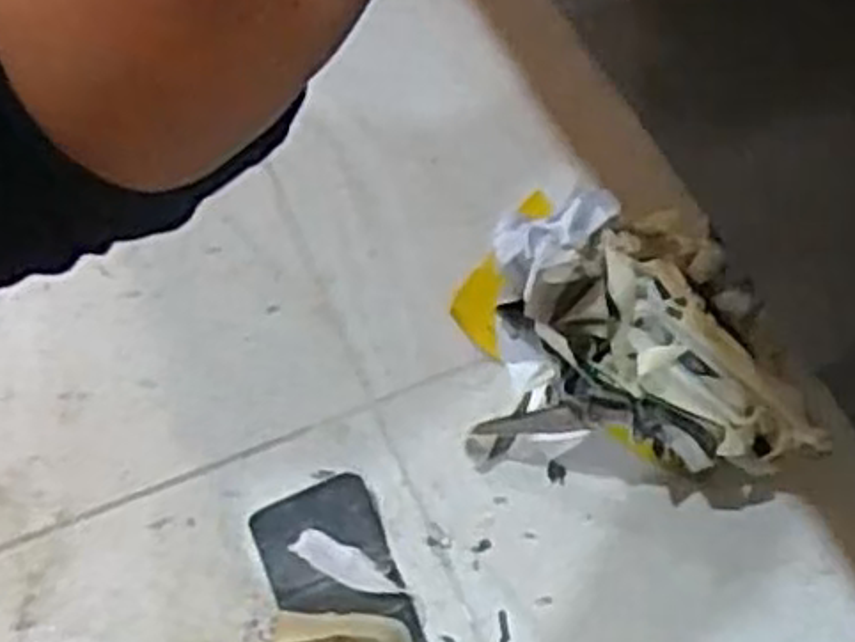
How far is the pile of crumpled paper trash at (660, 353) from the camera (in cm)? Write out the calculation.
Edge pixels: (467, 434), (826, 436)
True size ≈ 29.9 cm
Size in pixels = √((826 − 467)² + (436 − 434)²) = 359 px
Focal length ≈ 1130 px
Depth = focal length × true size / size in pixels = 1130 × 29.9 / 359 = 94.1 cm
